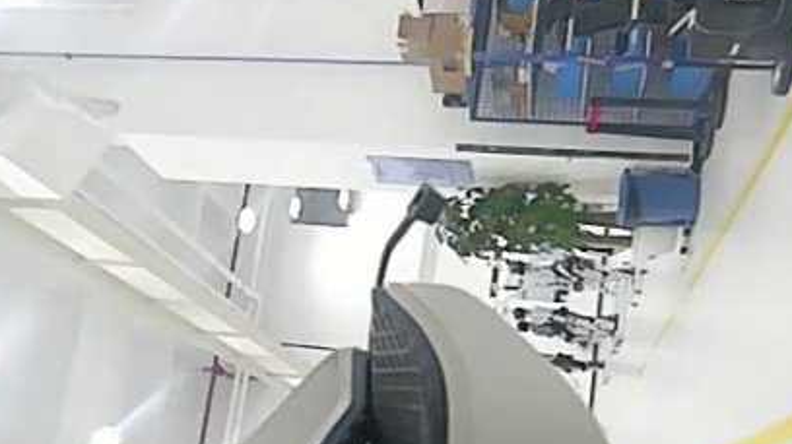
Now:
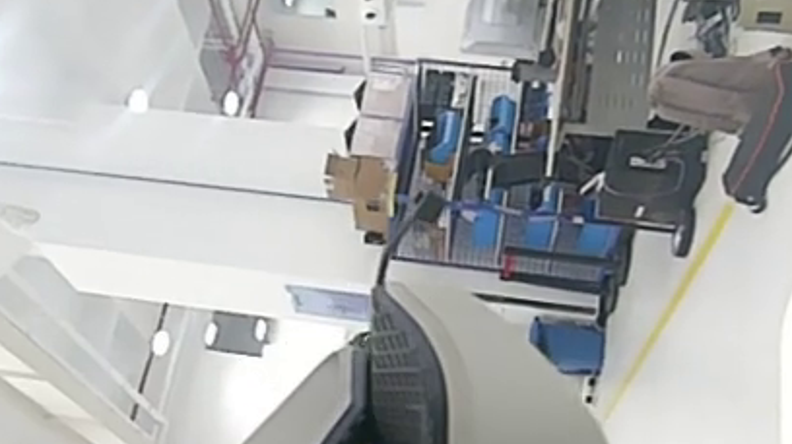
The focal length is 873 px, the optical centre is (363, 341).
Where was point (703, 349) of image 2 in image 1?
out of view
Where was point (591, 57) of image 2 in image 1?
out of view
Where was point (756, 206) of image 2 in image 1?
out of view
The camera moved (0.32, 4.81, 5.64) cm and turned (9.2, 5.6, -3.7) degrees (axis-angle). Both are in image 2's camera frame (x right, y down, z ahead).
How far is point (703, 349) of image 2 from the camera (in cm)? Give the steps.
Match in image 1: out of view, so can't triangulate
Estimated depth ≈ 341.9 cm
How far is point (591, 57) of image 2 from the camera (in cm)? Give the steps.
Match in image 1: out of view, so can't triangulate
Estimated depth ≈ 411.5 cm
